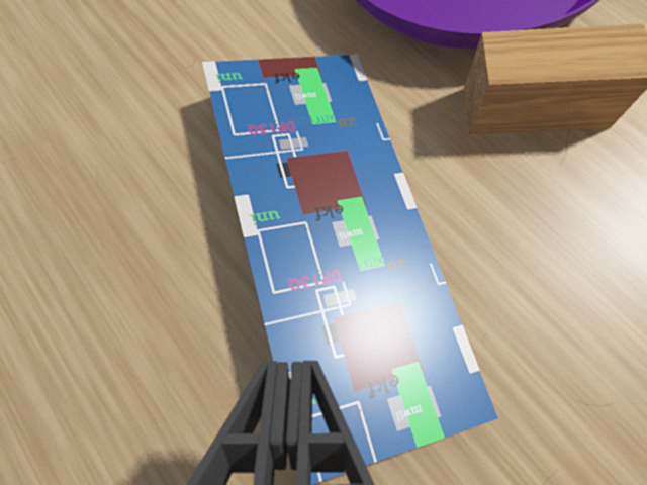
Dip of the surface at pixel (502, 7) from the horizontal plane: 0°
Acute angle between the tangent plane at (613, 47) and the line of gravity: 90°
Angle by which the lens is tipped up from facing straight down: 19°
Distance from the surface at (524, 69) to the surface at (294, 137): 9 centimetres
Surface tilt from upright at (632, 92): 0°
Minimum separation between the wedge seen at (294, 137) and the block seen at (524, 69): 3 centimetres
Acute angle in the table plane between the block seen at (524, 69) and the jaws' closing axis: 1°
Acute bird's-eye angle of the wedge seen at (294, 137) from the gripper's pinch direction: 75°
